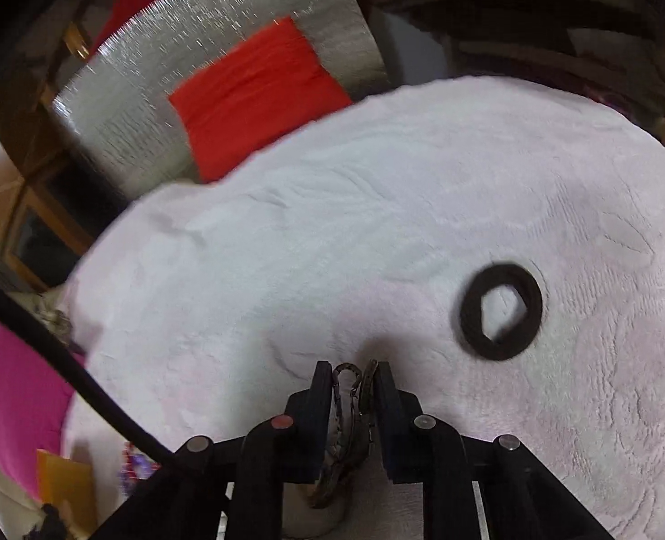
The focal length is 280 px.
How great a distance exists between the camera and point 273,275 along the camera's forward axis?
212 mm

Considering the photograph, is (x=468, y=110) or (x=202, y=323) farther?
(x=468, y=110)

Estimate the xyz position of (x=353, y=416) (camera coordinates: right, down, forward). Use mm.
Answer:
(9, 67, 115)

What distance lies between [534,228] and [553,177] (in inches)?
2.69

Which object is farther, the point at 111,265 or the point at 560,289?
the point at 111,265

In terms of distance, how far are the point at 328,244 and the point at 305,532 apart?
189mm

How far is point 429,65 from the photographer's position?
2.383 feet

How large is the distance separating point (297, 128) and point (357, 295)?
53.3 cm

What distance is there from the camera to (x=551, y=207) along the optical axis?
5.74 inches

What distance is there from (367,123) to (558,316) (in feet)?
1.139

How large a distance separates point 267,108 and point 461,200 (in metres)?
0.558

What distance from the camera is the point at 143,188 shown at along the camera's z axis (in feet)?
2.625

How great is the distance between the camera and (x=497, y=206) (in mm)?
165

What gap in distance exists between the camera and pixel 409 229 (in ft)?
0.598

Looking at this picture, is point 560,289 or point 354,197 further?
point 354,197

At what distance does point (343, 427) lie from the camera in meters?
0.117

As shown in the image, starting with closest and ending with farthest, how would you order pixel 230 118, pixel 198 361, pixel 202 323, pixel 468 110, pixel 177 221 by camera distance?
pixel 198 361 < pixel 202 323 < pixel 468 110 < pixel 177 221 < pixel 230 118

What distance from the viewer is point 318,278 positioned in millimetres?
186

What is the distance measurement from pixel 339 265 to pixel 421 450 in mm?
136

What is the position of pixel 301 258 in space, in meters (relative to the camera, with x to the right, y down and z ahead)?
(-0.023, -0.009, 0.210)

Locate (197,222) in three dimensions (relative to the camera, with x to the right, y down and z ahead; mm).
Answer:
(-202, -74, 377)

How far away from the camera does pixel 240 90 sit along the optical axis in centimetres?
56.6

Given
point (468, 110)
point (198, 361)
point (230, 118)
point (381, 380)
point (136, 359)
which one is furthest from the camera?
point (230, 118)
